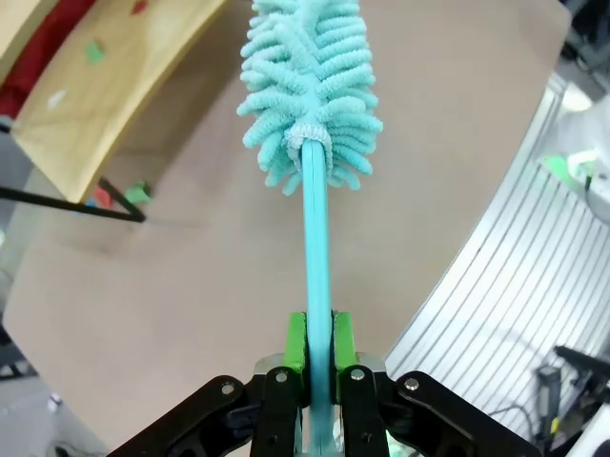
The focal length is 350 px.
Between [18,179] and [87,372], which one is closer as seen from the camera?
[87,372]

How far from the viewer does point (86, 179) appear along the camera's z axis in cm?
31.7

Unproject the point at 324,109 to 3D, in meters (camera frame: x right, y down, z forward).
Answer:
(0.006, -0.049, 0.130)

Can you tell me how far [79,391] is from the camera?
18.59 inches

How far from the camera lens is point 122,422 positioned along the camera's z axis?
0.465m

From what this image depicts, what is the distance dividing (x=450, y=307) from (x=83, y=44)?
2.342ft

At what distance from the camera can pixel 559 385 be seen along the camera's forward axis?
0.521m

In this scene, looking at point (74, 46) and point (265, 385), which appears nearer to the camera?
point (265, 385)

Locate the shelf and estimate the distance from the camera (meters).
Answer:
(114, 85), 0.320 meters

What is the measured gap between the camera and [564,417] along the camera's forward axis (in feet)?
1.767

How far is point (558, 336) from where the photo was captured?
566 mm

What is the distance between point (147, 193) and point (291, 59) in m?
0.421

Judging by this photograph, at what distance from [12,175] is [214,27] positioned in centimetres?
193.3

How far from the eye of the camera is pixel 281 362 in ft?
0.392

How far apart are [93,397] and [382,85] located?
2.280ft

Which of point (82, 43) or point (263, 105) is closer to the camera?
point (263, 105)

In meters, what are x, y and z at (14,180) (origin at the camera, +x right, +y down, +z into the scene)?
(-1.770, -0.326, 1.507)

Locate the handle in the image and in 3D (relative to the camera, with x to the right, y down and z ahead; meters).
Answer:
[316,277], at (0.003, 0.016, 0.128)

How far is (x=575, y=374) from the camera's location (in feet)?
1.819
